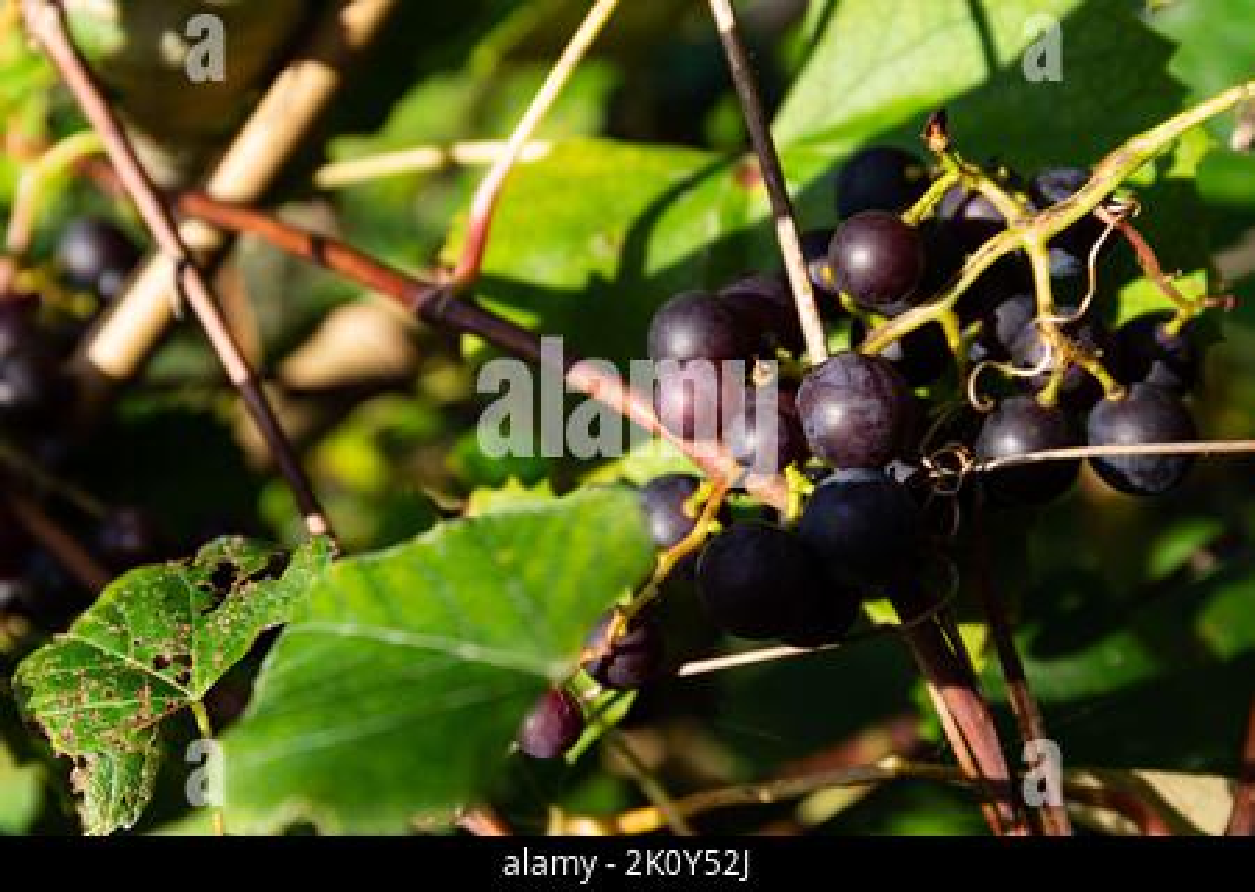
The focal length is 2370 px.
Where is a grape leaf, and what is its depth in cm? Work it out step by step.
Position in the image: (425, 662)
Endpoints: (230, 823), (631, 500)
Apparent size = sqrt((631 - 230)^2 + (823 - 500)^2) = 515 px
Real size: about 5.8 cm
Distance from the camera = focal length * real size / apparent size = 2370 * 5.8 / 515 = 26.7 cm
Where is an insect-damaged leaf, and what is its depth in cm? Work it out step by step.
Position in the image: (154, 662)
Endpoints: (62, 754), (313, 542)
Apparent size = sqrt((313 - 62)^2 + (754 - 542)^2) = 329 px
Real size: about 4.4 cm
Distance from the camera = focal length * real size / apparent size = 2370 * 4.4 / 329 = 31.7 cm
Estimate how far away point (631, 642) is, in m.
0.32
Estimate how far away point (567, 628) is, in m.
0.26
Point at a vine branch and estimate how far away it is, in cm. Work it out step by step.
Position in the image: (478, 327)
Endpoints: (188, 193), (785, 489)
Apparent size = sqrt((785 - 188)^2 + (489 - 193)^2) = 666 px
Real size: about 10.0 cm
Distance from the camera = focal length * real size / apparent size = 2370 * 10.0 / 666 = 35.6 cm
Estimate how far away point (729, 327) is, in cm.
31.7
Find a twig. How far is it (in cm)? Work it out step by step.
Position in the image: (843, 779)
Endpoints: (559, 829), (1155, 812)
Apparent size = sqrt((1155 - 559)^2 + (829 - 812)^2) = 596 px
Real size: about 8.6 cm
Distance from the camera = focal length * real size / apparent size = 2370 * 8.6 / 596 = 34.2 cm
